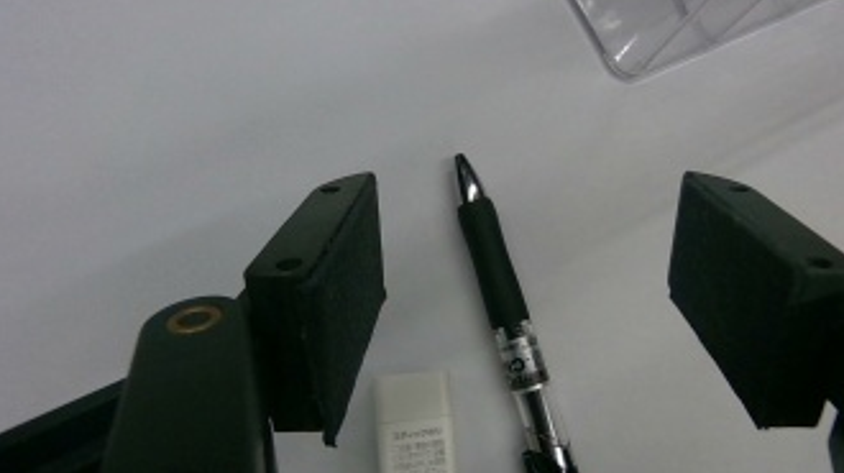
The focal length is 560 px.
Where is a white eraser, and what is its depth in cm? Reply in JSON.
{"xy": [418, 469], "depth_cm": 13.9}
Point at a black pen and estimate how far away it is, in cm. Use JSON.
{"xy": [507, 325], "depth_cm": 16.3}
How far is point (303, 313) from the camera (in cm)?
7.2
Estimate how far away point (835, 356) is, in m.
0.080
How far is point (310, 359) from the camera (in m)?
0.075
